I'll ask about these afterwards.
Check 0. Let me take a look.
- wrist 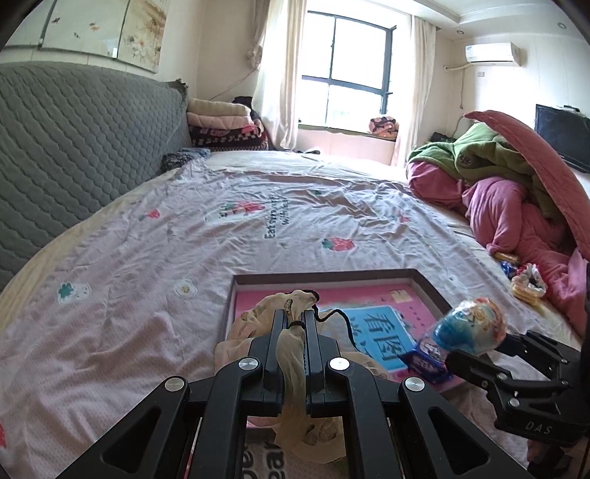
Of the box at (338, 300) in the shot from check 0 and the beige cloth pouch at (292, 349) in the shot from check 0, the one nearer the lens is the beige cloth pouch.
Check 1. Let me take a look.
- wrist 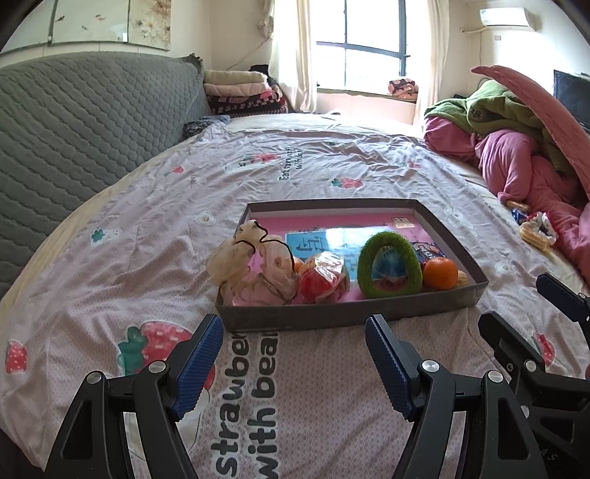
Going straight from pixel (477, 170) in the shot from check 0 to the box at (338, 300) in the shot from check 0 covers 80.5 cm.
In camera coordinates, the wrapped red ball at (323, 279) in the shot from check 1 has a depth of 20.3 cm.
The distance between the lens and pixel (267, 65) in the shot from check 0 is 212.6 cm.
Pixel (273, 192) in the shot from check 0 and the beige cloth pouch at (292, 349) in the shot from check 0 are 68.3 cm apart.
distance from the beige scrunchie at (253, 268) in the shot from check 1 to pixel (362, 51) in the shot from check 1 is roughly 377.7 cm
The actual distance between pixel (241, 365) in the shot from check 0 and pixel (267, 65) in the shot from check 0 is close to 285.4 cm.
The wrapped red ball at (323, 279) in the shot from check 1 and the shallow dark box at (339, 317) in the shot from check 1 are 4.4 cm apart.
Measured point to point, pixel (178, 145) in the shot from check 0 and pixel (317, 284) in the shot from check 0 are 147.7 cm apart.
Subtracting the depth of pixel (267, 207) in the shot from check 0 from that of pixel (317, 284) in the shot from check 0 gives -28.0 cm.
